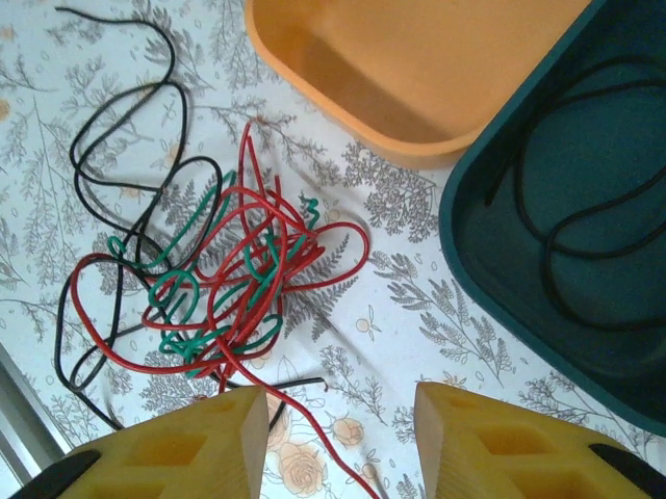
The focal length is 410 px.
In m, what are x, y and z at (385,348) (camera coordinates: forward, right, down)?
(0.251, 0.031, 0.062)

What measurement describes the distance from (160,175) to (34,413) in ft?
0.63

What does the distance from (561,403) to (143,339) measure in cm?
26.8

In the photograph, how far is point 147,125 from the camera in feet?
0.98

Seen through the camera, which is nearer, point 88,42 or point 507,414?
point 507,414

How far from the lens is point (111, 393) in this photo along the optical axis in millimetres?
278

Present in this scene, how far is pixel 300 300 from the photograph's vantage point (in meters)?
0.26

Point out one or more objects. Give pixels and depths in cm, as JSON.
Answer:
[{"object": "table", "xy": [416, 311], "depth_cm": 25.1}, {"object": "orange tray", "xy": [416, 62], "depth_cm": 26.7}, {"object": "teal tray", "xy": [469, 230], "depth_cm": 24.5}]

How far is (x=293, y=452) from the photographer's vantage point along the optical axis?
0.25 m

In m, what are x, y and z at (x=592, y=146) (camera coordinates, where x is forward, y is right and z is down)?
(0.240, 0.153, -0.062)

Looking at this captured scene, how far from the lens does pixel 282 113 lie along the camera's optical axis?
0.926 ft

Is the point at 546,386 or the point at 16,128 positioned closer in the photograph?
the point at 546,386

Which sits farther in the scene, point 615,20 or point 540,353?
point 615,20

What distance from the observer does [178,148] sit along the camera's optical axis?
29.3 cm

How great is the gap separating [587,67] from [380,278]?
179 millimetres

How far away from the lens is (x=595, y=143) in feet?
0.79

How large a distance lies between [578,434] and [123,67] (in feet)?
1.18

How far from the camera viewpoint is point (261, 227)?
0.22 meters
